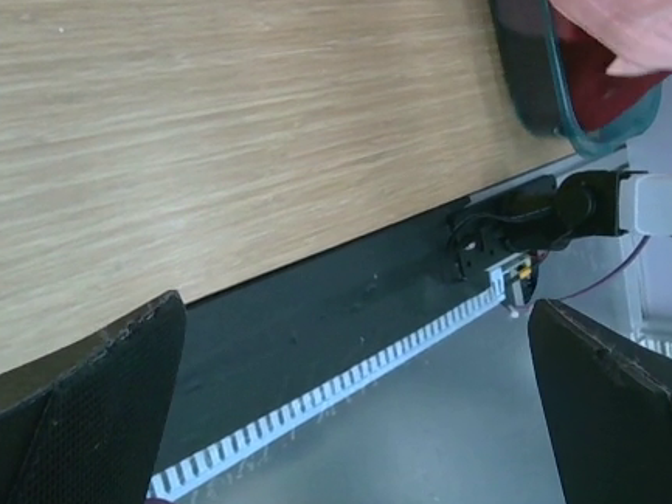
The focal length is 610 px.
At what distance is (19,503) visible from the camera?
7.9 centimetres

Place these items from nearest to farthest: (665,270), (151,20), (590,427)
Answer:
(590,427) → (151,20) → (665,270)

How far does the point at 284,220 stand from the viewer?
0.498 m

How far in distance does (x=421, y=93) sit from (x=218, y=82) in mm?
221

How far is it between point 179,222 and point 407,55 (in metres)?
0.281

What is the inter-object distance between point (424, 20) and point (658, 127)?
1.376ft

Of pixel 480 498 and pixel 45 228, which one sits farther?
pixel 480 498

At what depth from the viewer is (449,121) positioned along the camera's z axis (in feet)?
2.024

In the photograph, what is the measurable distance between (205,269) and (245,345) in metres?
0.068

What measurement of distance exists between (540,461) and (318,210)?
0.448m

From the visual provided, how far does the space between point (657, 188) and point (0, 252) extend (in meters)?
0.507

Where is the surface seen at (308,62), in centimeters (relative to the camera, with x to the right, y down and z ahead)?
(-2.3, -15.8, 50.5)

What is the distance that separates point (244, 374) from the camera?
1.563 ft

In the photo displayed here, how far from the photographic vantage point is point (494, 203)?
644 mm

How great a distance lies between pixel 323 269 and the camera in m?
0.522

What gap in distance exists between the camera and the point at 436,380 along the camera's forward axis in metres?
0.616

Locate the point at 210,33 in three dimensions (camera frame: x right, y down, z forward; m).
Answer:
(-0.092, -0.162, 0.449)

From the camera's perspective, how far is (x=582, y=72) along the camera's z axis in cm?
60.8

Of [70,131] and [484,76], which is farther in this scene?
[484,76]

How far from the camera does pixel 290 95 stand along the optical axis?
1.625 feet

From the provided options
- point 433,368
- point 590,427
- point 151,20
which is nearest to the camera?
point 590,427

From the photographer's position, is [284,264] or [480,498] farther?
[480,498]

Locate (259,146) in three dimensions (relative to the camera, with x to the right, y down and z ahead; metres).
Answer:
(-0.059, -0.083, 0.480)
